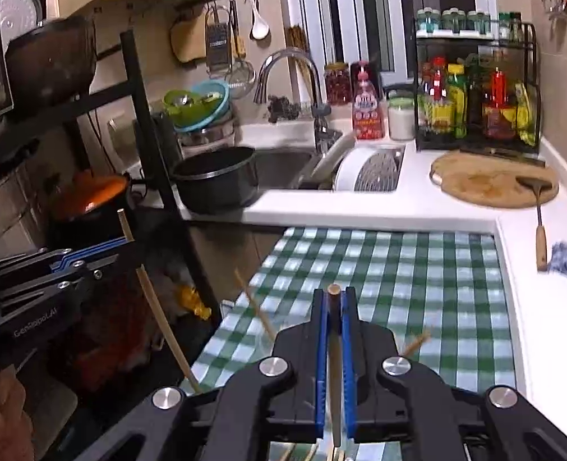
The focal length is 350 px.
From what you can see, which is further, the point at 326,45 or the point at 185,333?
the point at 326,45

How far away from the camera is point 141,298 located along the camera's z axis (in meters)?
0.943

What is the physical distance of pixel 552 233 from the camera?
52.5cm

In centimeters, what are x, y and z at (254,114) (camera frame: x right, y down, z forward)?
(-12.7, -46.7, 135.0)

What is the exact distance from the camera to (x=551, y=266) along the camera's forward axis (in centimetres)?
45.0

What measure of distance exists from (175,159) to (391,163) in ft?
2.178

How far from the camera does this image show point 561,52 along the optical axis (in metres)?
0.569

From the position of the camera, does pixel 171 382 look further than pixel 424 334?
Yes

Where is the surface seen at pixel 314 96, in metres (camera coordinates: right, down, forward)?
(0.095, -0.438, 1.066)

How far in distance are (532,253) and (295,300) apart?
1.463 feet

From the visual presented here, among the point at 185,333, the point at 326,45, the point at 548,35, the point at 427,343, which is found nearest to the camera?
the point at 427,343

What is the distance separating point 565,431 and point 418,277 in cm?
39.3

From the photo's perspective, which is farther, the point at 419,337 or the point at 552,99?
the point at 552,99

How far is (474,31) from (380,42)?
409 millimetres

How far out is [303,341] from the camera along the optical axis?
0.094m

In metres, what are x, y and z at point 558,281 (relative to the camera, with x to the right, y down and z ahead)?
(0.443, 0.091, 0.425)

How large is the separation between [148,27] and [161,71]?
20.2 centimetres

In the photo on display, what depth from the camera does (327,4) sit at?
1121 mm

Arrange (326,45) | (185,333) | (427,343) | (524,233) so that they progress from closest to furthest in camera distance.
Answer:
(427,343) < (524,233) < (185,333) < (326,45)

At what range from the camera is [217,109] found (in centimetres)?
119.2

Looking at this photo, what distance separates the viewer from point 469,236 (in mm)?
663

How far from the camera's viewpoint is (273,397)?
7.6 centimetres

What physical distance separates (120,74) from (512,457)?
1.371m
